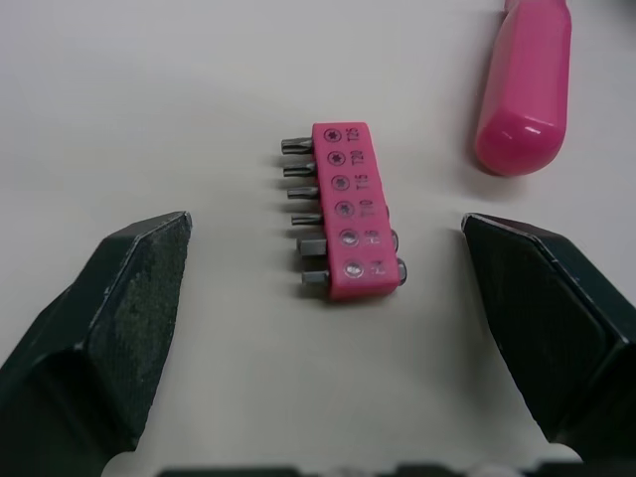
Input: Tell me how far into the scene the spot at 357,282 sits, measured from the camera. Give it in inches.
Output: 3.3
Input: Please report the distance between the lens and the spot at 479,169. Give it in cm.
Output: 11.2
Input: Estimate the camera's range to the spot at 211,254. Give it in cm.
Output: 9.7
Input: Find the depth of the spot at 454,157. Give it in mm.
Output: 114
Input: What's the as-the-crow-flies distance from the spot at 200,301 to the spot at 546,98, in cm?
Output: 10.1
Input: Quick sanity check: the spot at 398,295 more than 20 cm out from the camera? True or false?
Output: False
